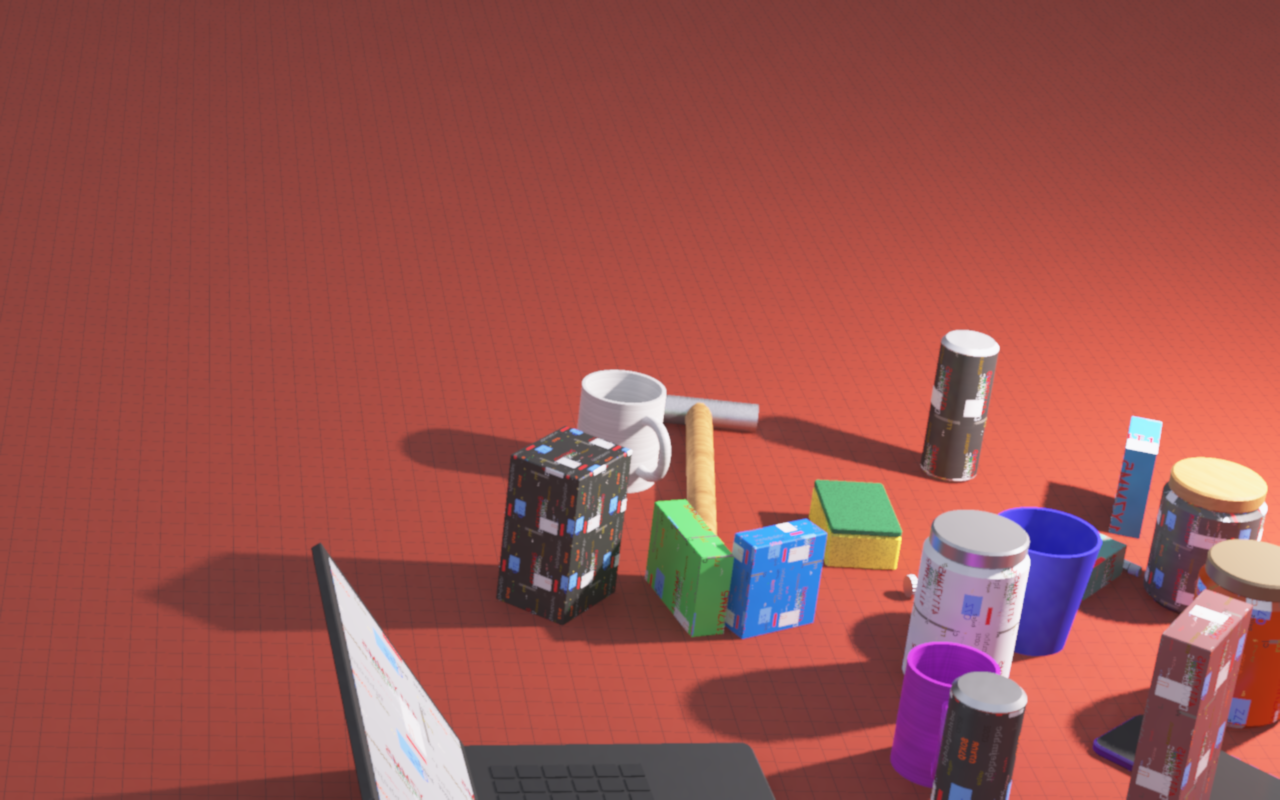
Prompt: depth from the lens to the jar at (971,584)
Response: 2.09 m.

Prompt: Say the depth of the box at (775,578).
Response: 2.19 m.

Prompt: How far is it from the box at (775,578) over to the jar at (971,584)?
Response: 0.18 m.

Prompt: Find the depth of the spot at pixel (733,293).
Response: 2.90 m.

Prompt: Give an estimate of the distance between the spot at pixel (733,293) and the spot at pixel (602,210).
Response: 0.26 m.

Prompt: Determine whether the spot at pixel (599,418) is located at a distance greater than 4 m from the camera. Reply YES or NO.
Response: NO.

